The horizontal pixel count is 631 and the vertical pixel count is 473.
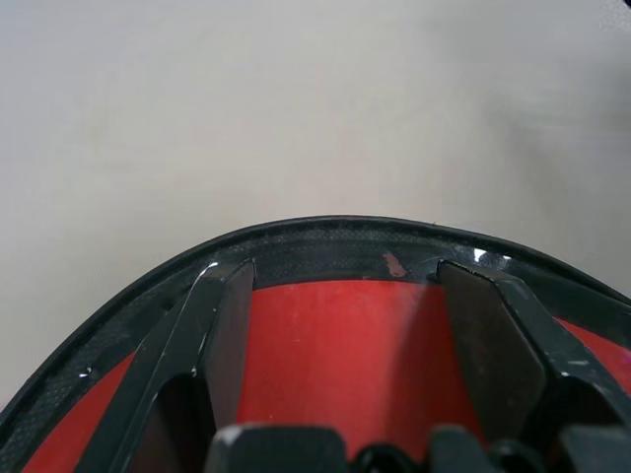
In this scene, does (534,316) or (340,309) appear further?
(340,309)

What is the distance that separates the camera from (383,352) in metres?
0.100

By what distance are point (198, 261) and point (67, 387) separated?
45 mm

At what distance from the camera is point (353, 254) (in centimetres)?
11.6

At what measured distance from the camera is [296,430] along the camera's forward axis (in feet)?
0.187

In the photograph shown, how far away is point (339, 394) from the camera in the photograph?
0.310ft

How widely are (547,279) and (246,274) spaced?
0.084 meters

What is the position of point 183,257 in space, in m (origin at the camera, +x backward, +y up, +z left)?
(-0.112, -0.006, 0.038)

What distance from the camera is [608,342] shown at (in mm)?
98

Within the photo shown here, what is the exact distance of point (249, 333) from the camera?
103 millimetres

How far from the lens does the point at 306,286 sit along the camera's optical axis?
0.111 metres

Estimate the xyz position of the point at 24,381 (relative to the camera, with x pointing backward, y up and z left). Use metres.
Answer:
(-0.108, -0.041, 0.082)

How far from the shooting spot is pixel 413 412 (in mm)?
90

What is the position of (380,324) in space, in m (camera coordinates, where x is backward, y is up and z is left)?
(-0.104, -0.023, -0.017)

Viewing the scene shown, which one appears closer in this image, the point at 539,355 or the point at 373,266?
the point at 539,355

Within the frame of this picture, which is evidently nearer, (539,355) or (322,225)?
(539,355)

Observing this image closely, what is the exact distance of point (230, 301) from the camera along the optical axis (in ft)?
0.273

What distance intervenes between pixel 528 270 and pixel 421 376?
0.047 meters

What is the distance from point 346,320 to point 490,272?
3.8cm

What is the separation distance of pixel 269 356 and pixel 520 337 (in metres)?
0.059

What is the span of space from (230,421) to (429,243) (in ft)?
0.245
